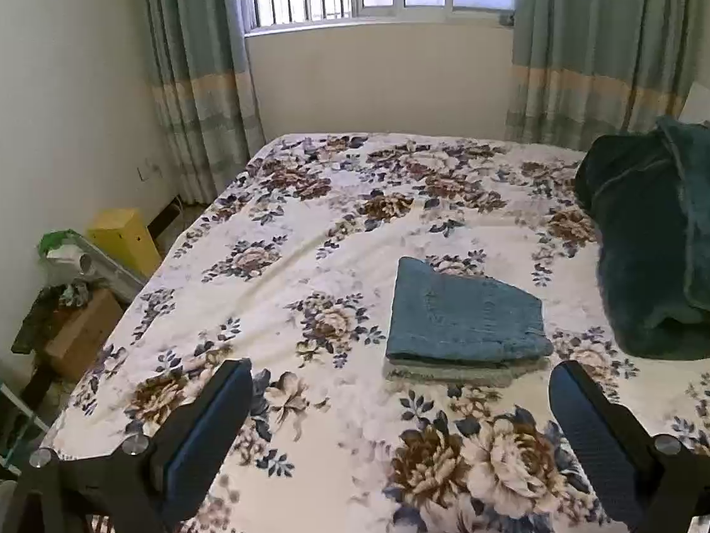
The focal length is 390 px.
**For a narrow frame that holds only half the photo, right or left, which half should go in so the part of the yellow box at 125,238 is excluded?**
right

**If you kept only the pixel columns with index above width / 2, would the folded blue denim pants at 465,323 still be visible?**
yes

